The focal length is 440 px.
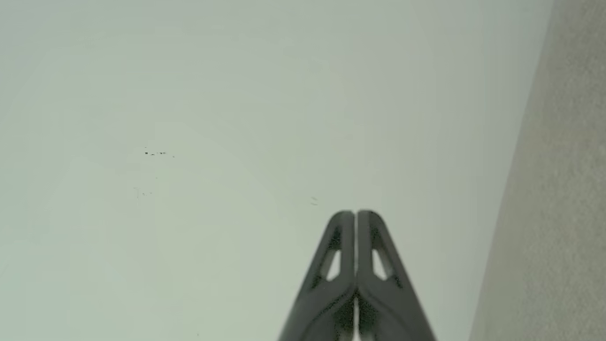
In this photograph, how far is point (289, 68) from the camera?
60.7 centimetres

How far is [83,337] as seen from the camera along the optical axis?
973mm

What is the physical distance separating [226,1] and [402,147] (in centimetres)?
31.2

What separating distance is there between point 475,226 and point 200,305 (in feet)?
1.835

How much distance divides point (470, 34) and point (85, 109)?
1.849 feet

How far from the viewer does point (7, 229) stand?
0.834 m

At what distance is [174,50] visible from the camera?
0.620 meters

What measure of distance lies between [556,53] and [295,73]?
0.374 metres

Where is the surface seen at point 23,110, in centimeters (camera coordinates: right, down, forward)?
(-42.4, -9.1, 70.3)

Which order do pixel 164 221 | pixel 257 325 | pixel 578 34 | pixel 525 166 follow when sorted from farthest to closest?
pixel 257 325, pixel 164 221, pixel 525 166, pixel 578 34

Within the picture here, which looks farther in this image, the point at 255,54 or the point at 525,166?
the point at 255,54

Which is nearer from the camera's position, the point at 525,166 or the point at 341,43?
the point at 525,166

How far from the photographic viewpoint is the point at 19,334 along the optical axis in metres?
0.997

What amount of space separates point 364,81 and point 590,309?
43.2 centimetres

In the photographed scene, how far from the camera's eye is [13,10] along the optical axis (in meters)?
0.624

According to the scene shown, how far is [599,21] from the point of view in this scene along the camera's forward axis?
0.230 metres

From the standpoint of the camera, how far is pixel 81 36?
2.063ft

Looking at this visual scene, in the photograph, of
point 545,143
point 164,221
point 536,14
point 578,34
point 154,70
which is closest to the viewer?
point 578,34

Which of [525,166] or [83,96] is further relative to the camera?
[83,96]

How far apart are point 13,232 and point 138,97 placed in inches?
15.97

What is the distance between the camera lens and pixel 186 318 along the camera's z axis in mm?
905

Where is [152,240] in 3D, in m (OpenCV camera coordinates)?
(-0.270, 0.127, 0.806)

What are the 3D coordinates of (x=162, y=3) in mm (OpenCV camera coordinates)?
(-179, -215, 589)
